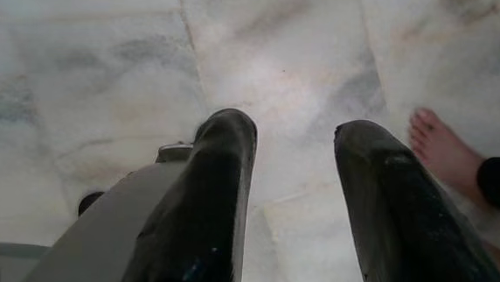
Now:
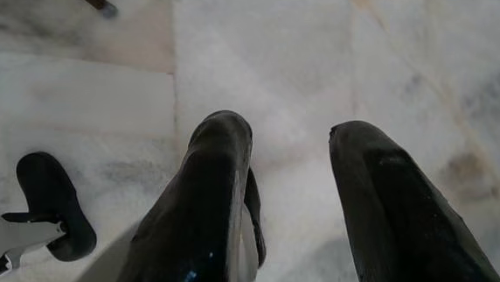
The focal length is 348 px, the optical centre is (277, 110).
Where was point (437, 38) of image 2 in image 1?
out of view
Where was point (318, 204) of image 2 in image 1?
[332, 47]
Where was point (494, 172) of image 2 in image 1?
out of view
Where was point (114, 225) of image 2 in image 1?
[141, 102]
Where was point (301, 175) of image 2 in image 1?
[309, 22]
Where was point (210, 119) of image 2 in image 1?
on the gripper
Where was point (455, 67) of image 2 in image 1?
out of view
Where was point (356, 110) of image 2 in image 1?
out of view
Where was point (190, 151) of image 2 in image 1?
on the gripper
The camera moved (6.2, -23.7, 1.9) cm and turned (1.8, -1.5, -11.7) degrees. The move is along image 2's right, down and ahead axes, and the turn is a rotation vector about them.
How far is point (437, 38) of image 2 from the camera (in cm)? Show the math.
Match in image 1: out of view, so can't triangulate
Depth by eye ≈ 64.1 cm
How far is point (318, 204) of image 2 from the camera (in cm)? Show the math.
Match in image 1: (332, 47)
Lens distortion: small
Corrected for the turn = (332, 47) rotated by (-1.8, 1.5, 11.7) degrees = (352, 71)
Parallax in y = 71 - 204 = -133 px
Pixels from centre = 71 - 110 = -39 px
Depth = (focal length × move down - pixels from centre × move ahead) / parallax = (348 × (-23.7) - (-39) × 1.9) / (-133) = (-8247.6 - (-74.1)) / (-133) = -8173.5 / (-133) = 61.5 cm
